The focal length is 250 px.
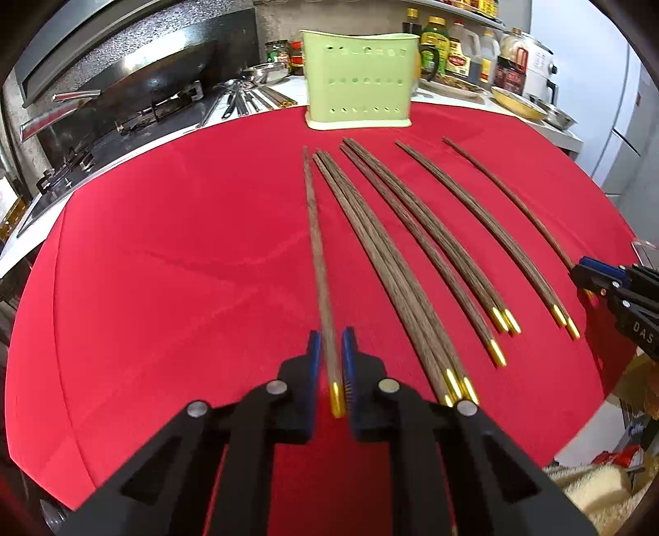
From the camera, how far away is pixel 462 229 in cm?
17.7

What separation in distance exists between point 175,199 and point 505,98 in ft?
2.509

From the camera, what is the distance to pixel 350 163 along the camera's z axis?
23.0cm

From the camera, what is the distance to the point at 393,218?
18.4 centimetres

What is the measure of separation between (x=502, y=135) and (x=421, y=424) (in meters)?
0.460

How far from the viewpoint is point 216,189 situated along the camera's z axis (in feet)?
0.712

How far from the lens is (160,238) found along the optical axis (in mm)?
184

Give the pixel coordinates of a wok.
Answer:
(136, 83)

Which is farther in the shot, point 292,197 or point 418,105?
point 418,105

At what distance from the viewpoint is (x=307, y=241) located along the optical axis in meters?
0.172

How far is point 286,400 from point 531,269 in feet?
0.618

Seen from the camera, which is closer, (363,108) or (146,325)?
(146,325)

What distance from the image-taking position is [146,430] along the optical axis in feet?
0.326

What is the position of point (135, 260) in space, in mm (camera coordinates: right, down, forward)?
(-166, -15, 172)

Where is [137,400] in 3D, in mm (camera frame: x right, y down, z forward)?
(-118, 75, 109)

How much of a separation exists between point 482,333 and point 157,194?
32.2 centimetres

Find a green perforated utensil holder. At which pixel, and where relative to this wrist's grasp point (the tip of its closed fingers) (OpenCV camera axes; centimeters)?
(357,81), offset (3.4, -26.6, 10.1)

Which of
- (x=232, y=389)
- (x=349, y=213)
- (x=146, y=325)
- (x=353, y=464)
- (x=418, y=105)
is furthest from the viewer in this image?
(x=418, y=105)

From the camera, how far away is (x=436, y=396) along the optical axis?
111 millimetres
